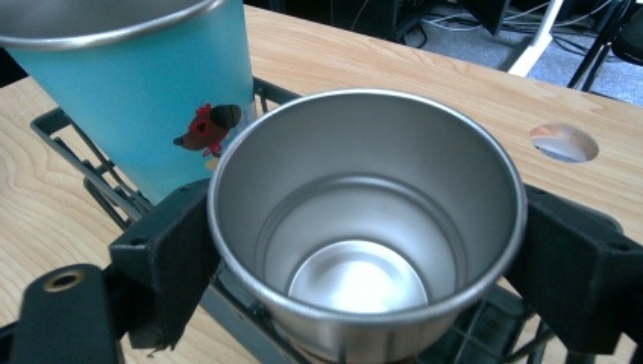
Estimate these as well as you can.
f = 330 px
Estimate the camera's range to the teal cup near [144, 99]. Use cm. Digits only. 10.3
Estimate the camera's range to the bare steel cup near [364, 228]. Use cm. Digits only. 13.1
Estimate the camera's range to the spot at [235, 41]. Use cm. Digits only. 11.7
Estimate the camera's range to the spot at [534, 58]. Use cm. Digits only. 146.8
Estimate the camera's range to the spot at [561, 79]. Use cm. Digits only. 137.9
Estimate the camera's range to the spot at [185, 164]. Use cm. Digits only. 12.9
